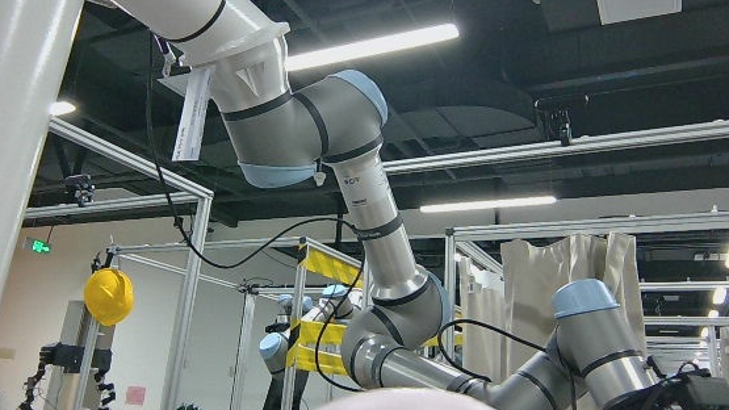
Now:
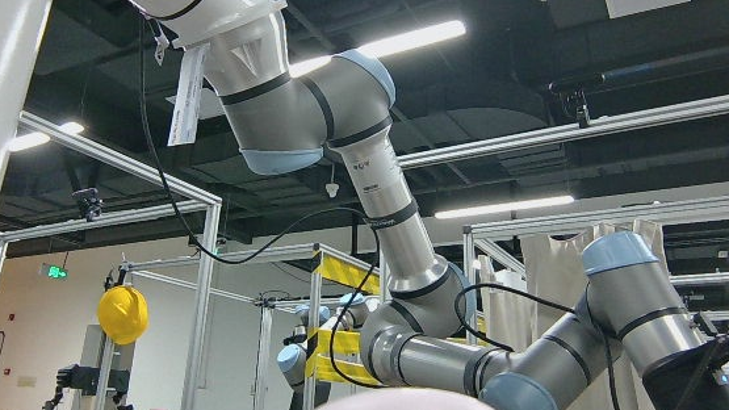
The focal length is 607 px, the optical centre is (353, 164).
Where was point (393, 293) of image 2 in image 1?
[374, 300]
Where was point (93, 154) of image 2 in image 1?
[90, 146]
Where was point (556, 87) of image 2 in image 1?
[541, 105]
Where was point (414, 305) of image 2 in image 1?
[394, 312]
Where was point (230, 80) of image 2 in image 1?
[233, 99]
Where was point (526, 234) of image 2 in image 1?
[505, 240]
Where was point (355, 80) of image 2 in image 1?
[350, 101]
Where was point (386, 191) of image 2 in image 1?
[374, 205]
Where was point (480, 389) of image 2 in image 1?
hidden
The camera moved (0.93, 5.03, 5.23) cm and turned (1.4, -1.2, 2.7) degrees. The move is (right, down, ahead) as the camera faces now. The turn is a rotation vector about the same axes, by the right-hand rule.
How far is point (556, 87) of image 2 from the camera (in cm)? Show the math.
Same point in image 1: (541, 105)
Lens distortion: small
Without the rotation = (541, 105) rotated by (-1.4, 1.2, -2.7) degrees = (552, 110)
Disparity in y = 110 − 87 = 23 px
Pixels from centre = 110 − 164 = -54 px
Depth = (focal length × move down − pixels from centre × move ahead) ÷ disparity = (607 × 5.03 − (-54) × 5.23) ÷ 23 = (3053.21 − (-282.42)) ÷ 23 = 3335.63 ÷ 23 = 145.0 cm
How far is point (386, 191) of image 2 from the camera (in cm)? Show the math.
Same point in image 1: (374, 205)
Lens distortion: small
Without the rotation = (374, 205) rotated by (-1.4, 1.2, -2.7) degrees = (389, 219)
Disparity in y = 219 − 191 = 28 px
Pixels from centre = 219 − 164 = 55 px
Depth = (focal length × move down − pixels from centre × move ahead) ÷ disparity = (607 × 5.03 − 55 × 5.23) ÷ 28 = (3053.21 − 287.65) ÷ 28 = 2765.56 ÷ 28 = 98.8 cm
